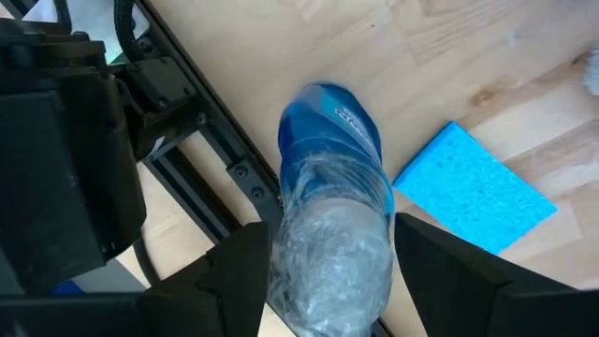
Coming at the sponge located at 474,187 from the same side as the bottle located at 334,220: is that the left or right in the camera image?
left
Which way would a fan aimed from the sponge located at 474,187 at the bottle located at 334,220 push the air, right or left as seen by the camera?
left
With only the camera's flash as light, would the bottle located at 334,220 receive less flash light than the sponge located at 474,187?
no
